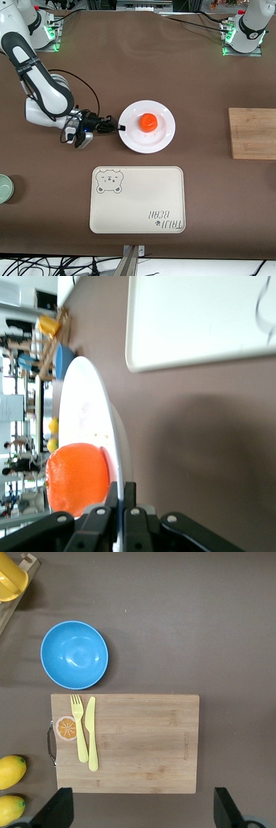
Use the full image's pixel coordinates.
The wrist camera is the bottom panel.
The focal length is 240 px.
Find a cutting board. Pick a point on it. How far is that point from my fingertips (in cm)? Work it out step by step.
Where the fingertips would meet: at (144, 792), depth: about 16.4 cm
Cutting board: at (138, 737), depth: about 54.1 cm
Forward = object depth - fingertip depth = 54.1 - 16.4 = 37.7 cm
Right of the fingertips: about -3.5 cm
Down from the fingertips: about 1.6 cm
Straight-line distance = sqrt(forward^2 + right^2 + down^2) = sqrt(37.7^2 + (-3.5)^2 + 1.6^2) = 37.9 cm
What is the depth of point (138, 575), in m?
0.497
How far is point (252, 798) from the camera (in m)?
0.580
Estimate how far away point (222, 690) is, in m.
0.538
